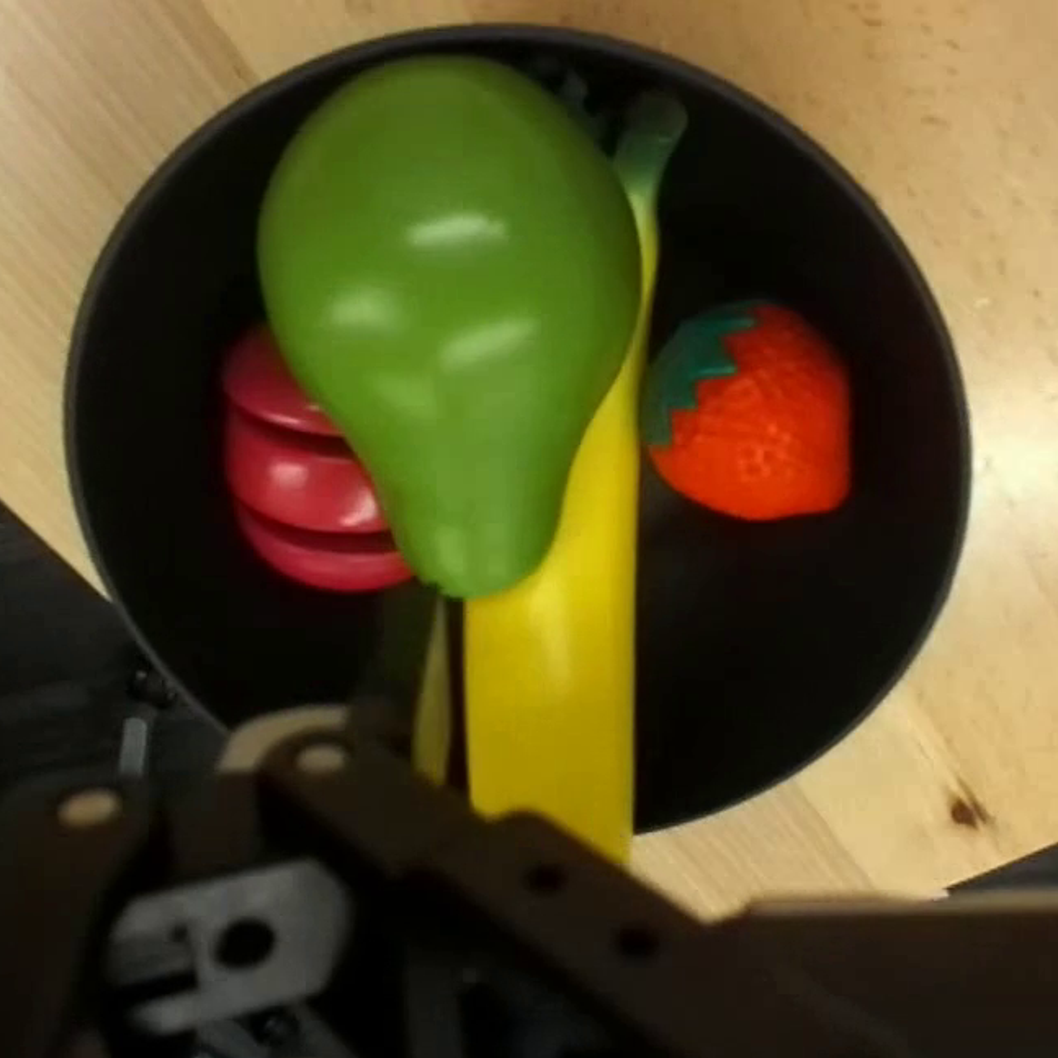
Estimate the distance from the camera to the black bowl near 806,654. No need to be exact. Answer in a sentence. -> The black bowl near 806,654 lies at roughly 11 inches from the camera.
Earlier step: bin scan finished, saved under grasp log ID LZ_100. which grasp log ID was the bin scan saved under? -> LZ_100
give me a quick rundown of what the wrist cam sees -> A dark round bowl sits on a light wooden surface with toy food inside: a pear, a banana, a strawberry and a ridged pinkish-red piece. The pear lies on top, partly covering the banana and the ridged piece. Dark gripper parts block the bottom of the view.
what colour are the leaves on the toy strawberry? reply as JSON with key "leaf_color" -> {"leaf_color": "green"}
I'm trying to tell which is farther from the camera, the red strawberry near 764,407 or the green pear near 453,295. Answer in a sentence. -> Of the red strawberry near 764,407 and the green pear near 453,295, the one sitting further away is the red strawberry.
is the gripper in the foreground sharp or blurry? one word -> Blurry
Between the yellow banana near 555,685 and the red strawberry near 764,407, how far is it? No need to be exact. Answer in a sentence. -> A straight line from the red strawberry near 764,407 to the yellow banana near 555,685 would be 3 inches long.
